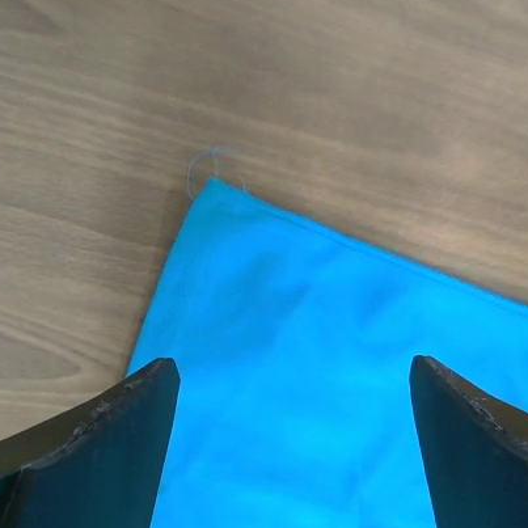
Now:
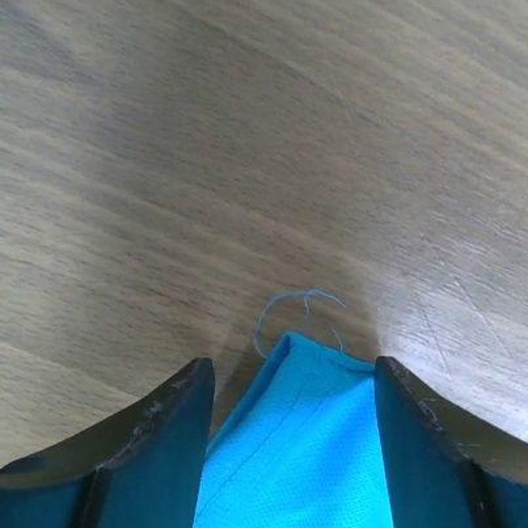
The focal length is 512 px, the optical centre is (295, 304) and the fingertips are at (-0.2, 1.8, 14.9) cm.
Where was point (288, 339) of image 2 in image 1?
[209, 184]
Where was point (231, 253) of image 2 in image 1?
[159, 125]
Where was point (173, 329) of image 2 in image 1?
[128, 182]
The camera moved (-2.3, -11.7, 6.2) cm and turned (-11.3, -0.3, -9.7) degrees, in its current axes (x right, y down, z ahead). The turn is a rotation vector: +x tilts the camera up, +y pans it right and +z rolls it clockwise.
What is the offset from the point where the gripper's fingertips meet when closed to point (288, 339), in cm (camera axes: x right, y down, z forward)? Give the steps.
In image 1: (209, 184)
Lens distortion: small
Without the rotation = (209, 184) rotated by (11.3, 0.3, 9.7) degrees = (238, 57)
Parallax in y = 57 - 339 = -282 px
Pixels from centre = 57 - 304 = -247 px
Depth = (focal length * move down - pixels from centre * move ahead) / parallax = (512 * (-11.7) - (-247) * 6.2) / (-282) = (-5990.4 - (-1531.4)) / (-282) = -4459 / (-282) = 15.8 cm
Right of the camera = (x - centre x) * depth / focal length = (288 - 295) * 15.8 / 512 = -0.2 cm
Down from the camera = (y - centre y) * depth / focal length = (339 - 304) * 15.8 / 512 = 1.1 cm
Offset = (right, down, depth) - fingertips = (-0.2, 1.1, 15.8) - (-0.2, 1.8, 14.9) = (0.0, -0.7, 0.9) cm
If I closed now, would that point be between the fingertips? maybe
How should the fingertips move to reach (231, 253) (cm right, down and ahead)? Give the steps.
In image 1: (159, 125)
Lens distortion: small
Without the rotation = (159, 125) rotated by (11.3, 0.3, 9.7) degrees = (193, -21)
Parallax in y = -21 - 253 = -274 px
Pixels from centre = -21 - 304 = -325 px
Depth = (focal length * move down - pixels from centre * move ahead) / parallax = (512 * (-11.7) - (-325) * 6.2) / (-274) = (-5990.4 - (-2015)) / (-274) = -3975.4 / (-274) = 14.5 cm
Right of the camera = (x - centre x) * depth / focal length = (231 - 295) * 14.5 / 512 = -1.8 cm
Down from the camera = (y - centre y) * depth / focal length = (253 - 304) * 14.5 / 512 = -1.4 cm
Offset = (right, down, depth) - fingertips = (-1.8, -1.4, 14.5) - (-0.2, 1.8, 14.9) = (-1.6, -3.2, -0.4) cm
If I closed now, would that point be between the fingertips? no
